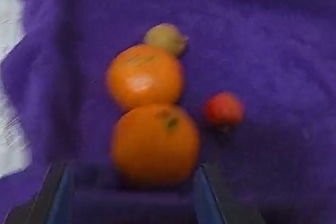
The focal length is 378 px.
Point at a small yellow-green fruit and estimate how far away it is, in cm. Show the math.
Location: (165, 37)
Edge pixels: (148, 30), (184, 45)
Apparent span = sqrt((184 - 148)^2 + (45 - 30)^2) = 39 px
Physical span: about 2.5 cm
Distance = focal length * physical span / apparent span = 378 * 2.5 / 39 = 24.2 cm
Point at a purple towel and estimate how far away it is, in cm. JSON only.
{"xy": [263, 44], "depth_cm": 29.0}
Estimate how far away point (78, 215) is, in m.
0.141
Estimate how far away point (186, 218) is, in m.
0.154
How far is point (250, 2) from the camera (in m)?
0.311
